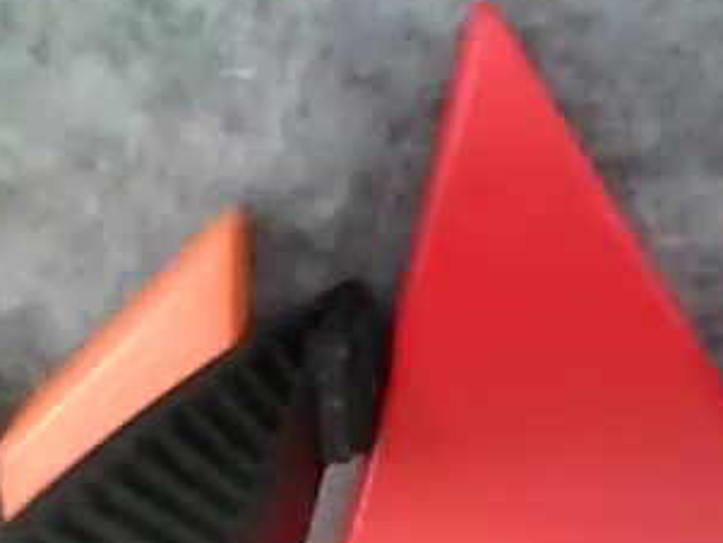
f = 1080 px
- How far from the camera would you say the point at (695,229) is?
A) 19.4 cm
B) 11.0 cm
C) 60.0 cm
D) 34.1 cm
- B
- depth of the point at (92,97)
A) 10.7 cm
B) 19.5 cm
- A
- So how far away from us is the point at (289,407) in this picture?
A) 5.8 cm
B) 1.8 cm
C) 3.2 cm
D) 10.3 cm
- D
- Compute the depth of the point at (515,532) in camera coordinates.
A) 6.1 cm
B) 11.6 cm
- B
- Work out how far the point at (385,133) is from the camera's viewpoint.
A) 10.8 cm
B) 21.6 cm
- A
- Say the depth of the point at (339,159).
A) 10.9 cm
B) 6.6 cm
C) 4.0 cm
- A
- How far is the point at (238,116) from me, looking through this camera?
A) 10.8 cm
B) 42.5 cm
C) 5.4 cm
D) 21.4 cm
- A
